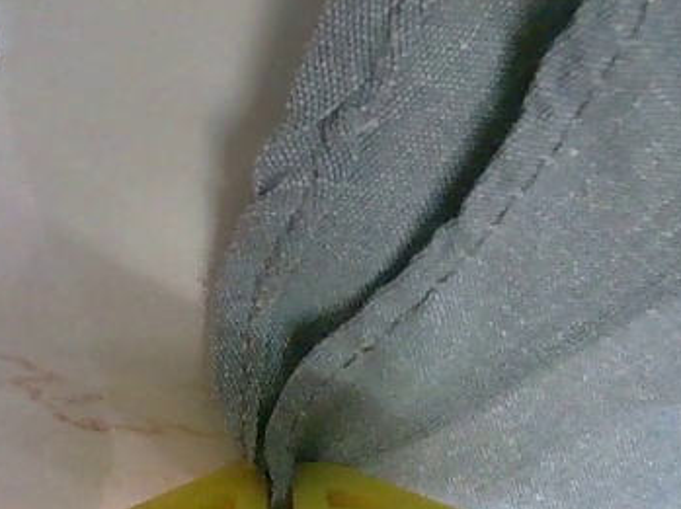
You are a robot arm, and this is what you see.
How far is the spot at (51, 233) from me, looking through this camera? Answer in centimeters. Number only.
6.8

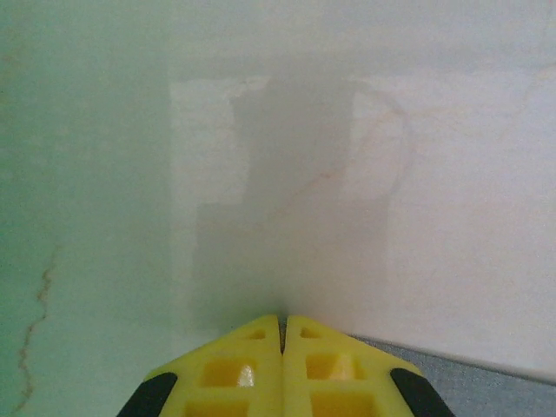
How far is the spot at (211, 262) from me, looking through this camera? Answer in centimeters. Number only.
9.1

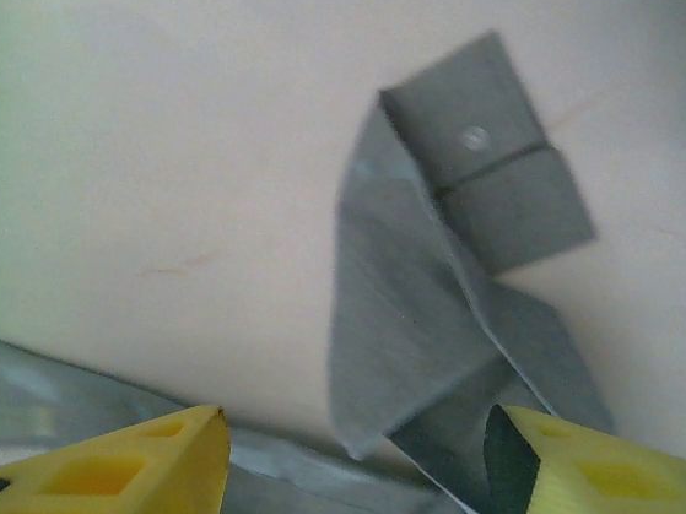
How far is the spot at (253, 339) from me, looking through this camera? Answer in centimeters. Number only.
29.8

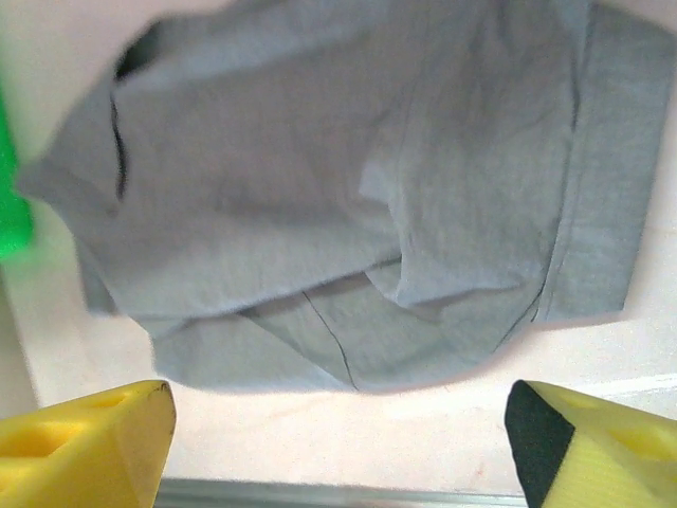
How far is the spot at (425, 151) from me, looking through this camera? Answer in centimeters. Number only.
25.6

